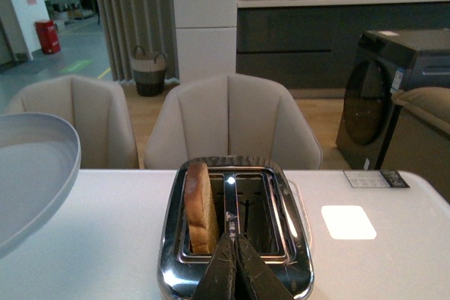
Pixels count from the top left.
the bread less than 400 millimeters from the end effector fingertips
Answer: yes
Would you say the toaster is left or right of the gripper?
Answer: right
does the plate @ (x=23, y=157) fall within 400 millimeters of gripper tips
Answer: yes
How far ahead of the fingertips, along the approach axis, is the toaster? (Unit: mm) Digits only.
Answer: 278
